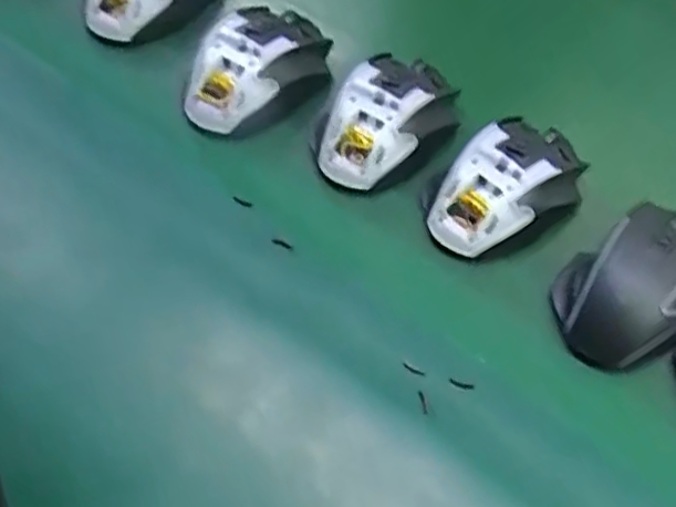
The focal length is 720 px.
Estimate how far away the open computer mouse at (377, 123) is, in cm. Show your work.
Opposite edges: (434, 67), (326, 180)
True size ~ 10.1 cm
Size in the image = sqrt((434 - 326)**2 + (180 - 67)**2) = 156 px
Depth = focal length * true size / size in the image = 720 * 10.1 / 156 = 46.6 cm
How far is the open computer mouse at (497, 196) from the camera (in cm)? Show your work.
Opposite edges: (431, 238), (570, 143)
True size ~ 10.4 cm
Size in the image = sqrt((570 - 431)**2 + (238 - 143)**2) = 168 px
Depth = focal length * true size / size in the image = 720 * 10.4 / 168 = 44.6 cm
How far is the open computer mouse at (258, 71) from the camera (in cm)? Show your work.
Opposite edges: (190, 73), (331, 73)
True size ~ 9.4 cm
Size in the image = 331 - 190 = 141 px
Depth = focal length * true size / size in the image = 720 * 9.4 / 141 = 48.0 cm
